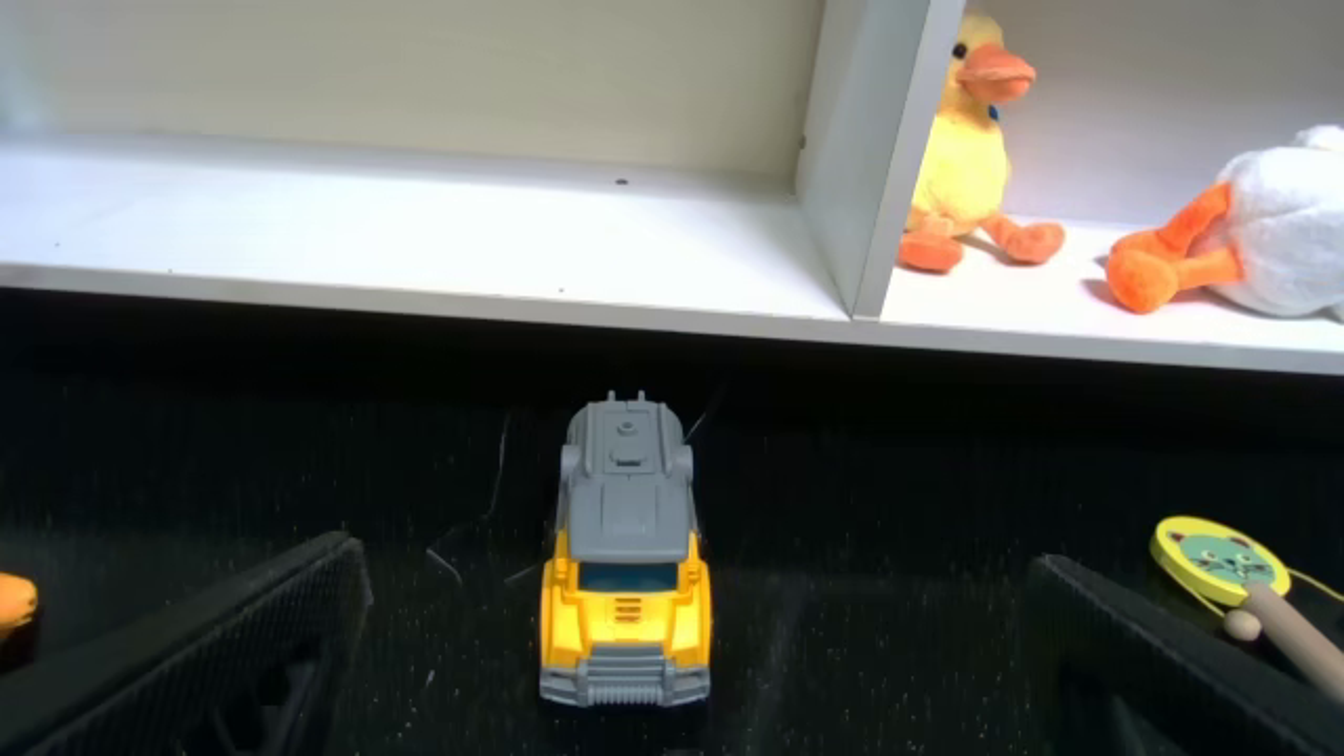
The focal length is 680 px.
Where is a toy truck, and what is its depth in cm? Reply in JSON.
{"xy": [626, 612], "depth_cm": 21.4}
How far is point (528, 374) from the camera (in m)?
0.409
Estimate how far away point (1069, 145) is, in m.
0.410
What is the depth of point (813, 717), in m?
0.240
